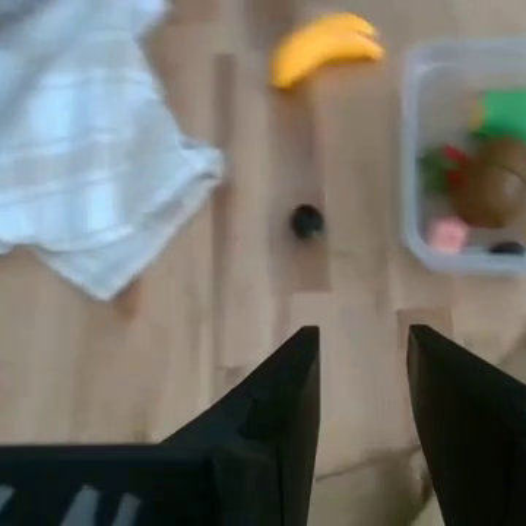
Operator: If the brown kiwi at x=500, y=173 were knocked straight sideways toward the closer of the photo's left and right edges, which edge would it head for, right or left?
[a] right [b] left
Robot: a
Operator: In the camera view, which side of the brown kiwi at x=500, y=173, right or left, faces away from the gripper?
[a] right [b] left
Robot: a
